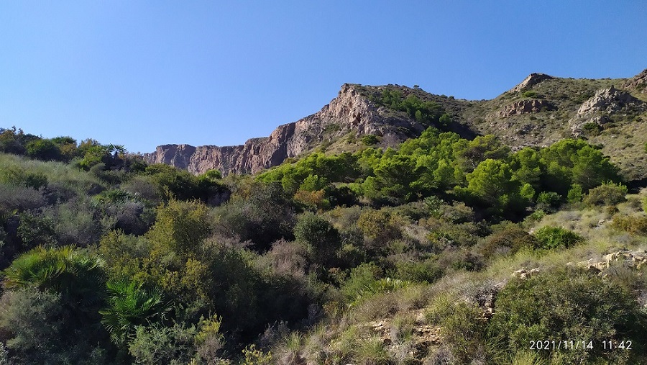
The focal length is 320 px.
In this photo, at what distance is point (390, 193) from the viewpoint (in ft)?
81.6

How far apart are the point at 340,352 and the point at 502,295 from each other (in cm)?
256

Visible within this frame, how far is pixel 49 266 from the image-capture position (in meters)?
5.77

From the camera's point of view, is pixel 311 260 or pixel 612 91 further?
pixel 612 91

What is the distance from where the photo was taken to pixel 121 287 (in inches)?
225

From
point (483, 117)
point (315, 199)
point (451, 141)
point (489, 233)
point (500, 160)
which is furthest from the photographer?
point (483, 117)

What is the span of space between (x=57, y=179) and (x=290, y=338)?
13.6 m

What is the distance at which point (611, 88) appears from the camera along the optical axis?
4453cm

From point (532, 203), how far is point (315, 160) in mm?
17827

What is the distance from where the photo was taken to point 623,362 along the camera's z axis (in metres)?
3.53

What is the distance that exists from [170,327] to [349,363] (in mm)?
3171

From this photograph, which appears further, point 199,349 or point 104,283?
point 104,283

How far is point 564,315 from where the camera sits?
402 cm

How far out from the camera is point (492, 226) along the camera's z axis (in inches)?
706

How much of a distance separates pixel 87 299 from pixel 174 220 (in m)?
2.13

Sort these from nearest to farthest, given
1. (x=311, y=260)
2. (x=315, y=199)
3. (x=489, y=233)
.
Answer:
1. (x=311, y=260)
2. (x=489, y=233)
3. (x=315, y=199)

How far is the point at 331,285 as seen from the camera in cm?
803

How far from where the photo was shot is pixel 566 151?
28.4m

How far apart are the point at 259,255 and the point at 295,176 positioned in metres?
17.8

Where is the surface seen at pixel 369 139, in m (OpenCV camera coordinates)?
(6.86, -6.38, 46.81)

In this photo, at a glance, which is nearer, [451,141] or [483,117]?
[451,141]

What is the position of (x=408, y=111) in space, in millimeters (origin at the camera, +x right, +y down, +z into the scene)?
(15927, -13306, 59125)

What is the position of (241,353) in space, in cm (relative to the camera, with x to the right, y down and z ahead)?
(-135, 282, 521)
